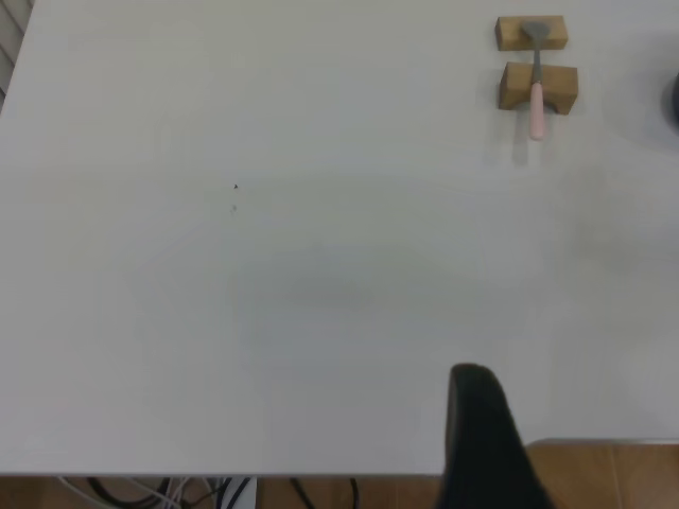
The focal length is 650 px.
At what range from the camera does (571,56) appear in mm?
638

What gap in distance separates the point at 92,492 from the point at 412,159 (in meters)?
1.062

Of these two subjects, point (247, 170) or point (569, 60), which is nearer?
point (247, 170)

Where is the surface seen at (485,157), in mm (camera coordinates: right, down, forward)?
(124, -94, 583)

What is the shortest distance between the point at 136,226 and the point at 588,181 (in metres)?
0.391

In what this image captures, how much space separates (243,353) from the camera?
1.640 feet

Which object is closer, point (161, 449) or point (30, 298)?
point (161, 449)

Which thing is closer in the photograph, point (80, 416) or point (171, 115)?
point (80, 416)

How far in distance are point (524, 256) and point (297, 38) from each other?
314 millimetres

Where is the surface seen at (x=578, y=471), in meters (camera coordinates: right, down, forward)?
(0.496, 0.448, 1.402)

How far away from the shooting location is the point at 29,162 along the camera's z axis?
582 mm

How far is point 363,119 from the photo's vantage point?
0.604m

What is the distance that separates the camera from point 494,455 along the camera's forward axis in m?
0.092

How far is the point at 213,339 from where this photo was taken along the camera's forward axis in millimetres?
505

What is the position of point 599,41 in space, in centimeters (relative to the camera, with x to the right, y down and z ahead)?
(24.9, -21.8, 64.6)

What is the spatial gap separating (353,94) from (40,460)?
0.404 metres

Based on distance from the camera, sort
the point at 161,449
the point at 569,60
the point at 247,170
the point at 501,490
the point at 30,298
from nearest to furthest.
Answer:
1. the point at 501,490
2. the point at 161,449
3. the point at 30,298
4. the point at 247,170
5. the point at 569,60

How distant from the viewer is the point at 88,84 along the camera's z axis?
62.4cm

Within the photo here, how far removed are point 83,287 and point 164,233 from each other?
0.077 metres

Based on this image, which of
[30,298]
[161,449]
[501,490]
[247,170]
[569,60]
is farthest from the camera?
[569,60]

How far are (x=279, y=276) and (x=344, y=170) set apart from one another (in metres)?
0.118

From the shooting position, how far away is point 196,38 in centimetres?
65.1

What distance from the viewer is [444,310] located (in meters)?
0.515
